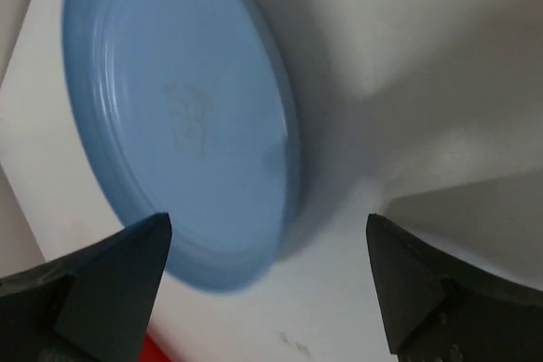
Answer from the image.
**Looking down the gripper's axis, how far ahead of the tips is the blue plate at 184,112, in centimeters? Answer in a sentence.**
For the fingertips to be even with the blue plate at 184,112, the arm must advance 8.9 centimeters.

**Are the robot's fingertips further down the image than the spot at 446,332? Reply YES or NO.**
NO.

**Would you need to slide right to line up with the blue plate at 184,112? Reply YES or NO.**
NO.

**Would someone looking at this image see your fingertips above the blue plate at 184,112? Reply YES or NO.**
NO.

